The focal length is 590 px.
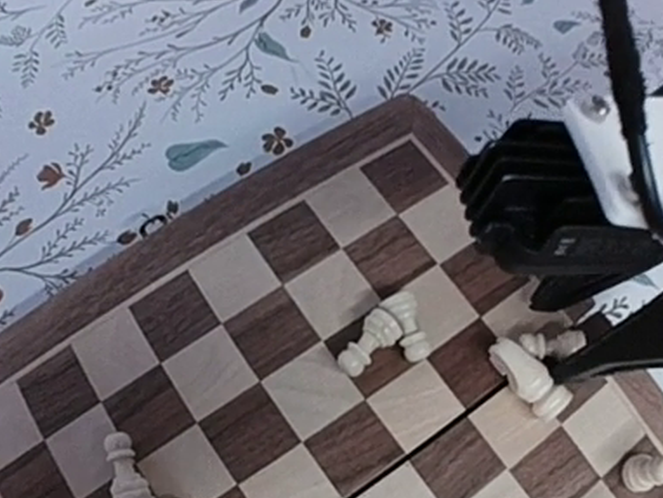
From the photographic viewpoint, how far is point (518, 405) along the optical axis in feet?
0.75

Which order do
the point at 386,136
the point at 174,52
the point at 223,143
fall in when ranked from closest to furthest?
the point at 386,136 < the point at 223,143 < the point at 174,52

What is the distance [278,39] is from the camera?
0.34 metres

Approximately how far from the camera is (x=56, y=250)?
282 millimetres

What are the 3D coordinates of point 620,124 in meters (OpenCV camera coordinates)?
(0.065, -0.029, 0.121)

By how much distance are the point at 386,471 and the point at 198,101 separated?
8.66 inches

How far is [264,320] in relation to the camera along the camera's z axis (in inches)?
9.59

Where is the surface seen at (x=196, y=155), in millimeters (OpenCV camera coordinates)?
(-71, -50, 306)

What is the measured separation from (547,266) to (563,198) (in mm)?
16

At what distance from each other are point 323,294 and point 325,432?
58mm

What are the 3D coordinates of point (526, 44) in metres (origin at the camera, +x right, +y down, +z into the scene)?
(0.122, -0.133, 0.349)

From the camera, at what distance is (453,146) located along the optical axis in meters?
0.28

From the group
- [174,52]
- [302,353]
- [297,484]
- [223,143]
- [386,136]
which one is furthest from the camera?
[174,52]

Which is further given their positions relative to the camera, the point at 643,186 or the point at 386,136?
the point at 386,136

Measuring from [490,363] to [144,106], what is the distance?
0.756 feet

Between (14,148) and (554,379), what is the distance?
0.31 metres

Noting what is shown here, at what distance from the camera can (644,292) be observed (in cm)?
28.0

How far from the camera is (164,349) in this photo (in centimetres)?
23.7

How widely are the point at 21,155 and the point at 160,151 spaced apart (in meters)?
0.09

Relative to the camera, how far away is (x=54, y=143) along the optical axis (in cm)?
30.9

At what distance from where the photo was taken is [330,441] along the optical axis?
0.22 m

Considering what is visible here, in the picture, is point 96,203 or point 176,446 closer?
point 176,446

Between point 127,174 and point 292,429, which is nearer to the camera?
point 292,429
